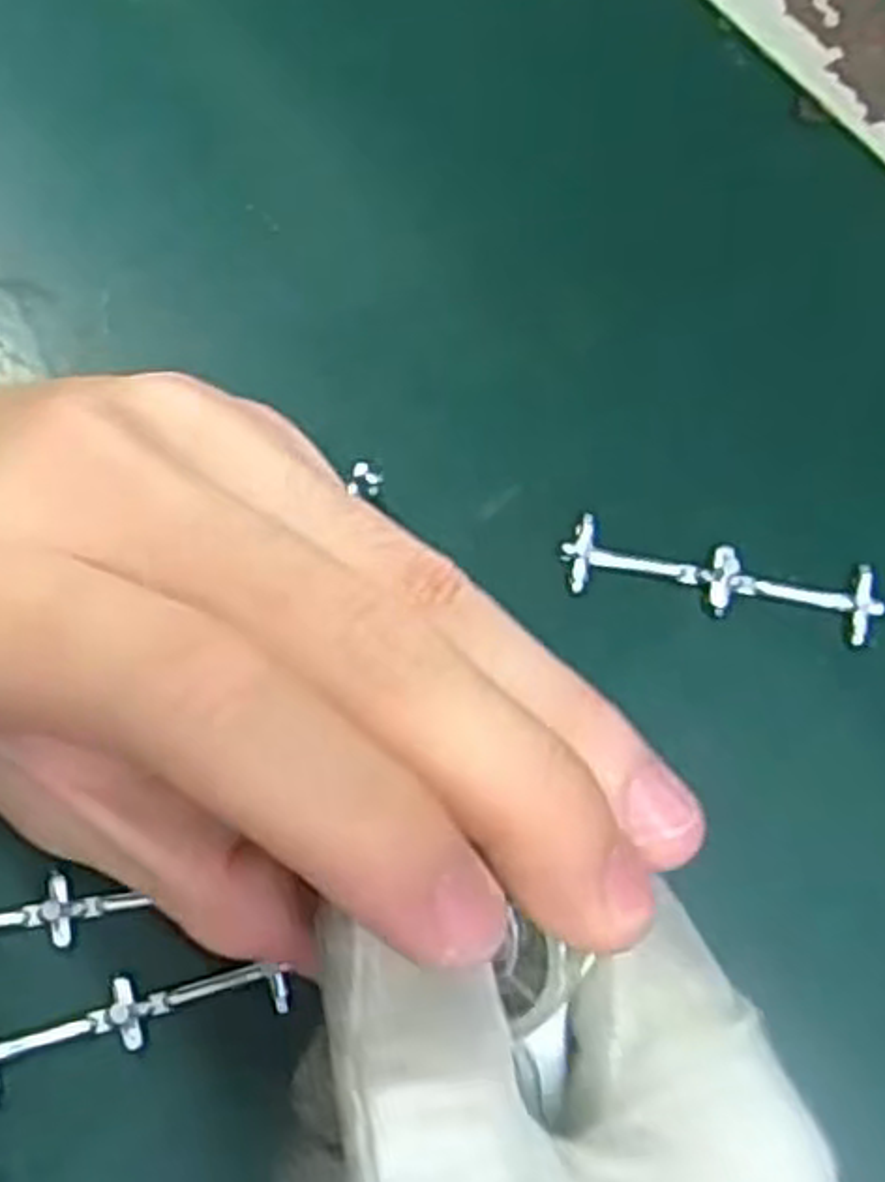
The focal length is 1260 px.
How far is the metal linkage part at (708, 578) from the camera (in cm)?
29.1
